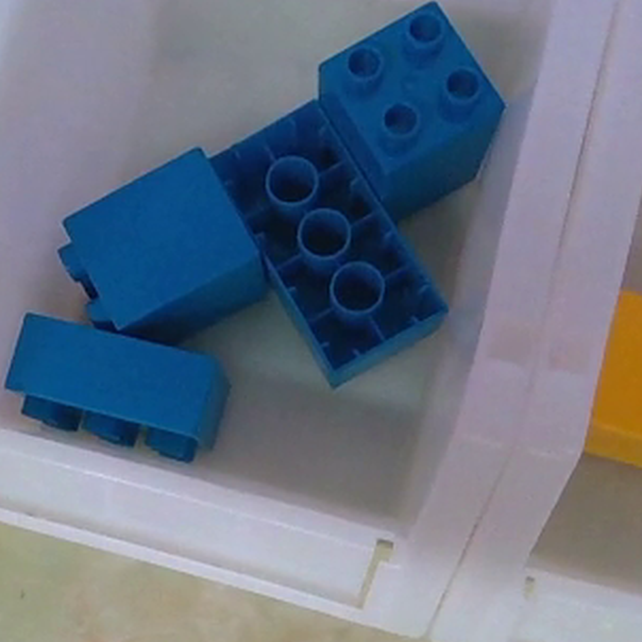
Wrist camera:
Would moving the gripper rightward in the image take it from the blue block at 411,105 toward the small blue brick at 162,254? Answer in JSON. -> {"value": "no"}
Sliding the small blue brick at 162,254 toward the blue block at 411,105? Push it right or left, as the camera sees it? Answer in JSON. -> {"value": "right"}
